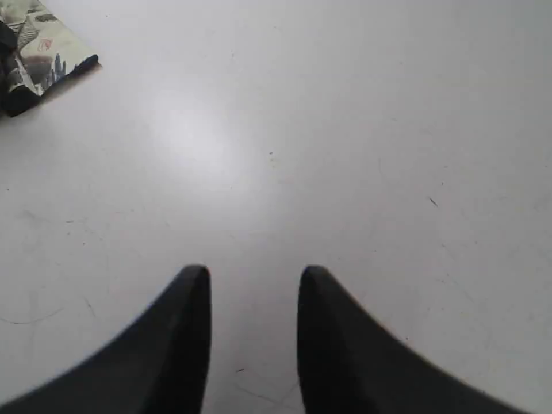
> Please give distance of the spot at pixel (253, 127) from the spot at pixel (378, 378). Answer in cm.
34.8
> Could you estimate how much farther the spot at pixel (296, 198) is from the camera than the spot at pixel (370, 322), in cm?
28.3
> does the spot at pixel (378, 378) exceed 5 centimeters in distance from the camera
Yes
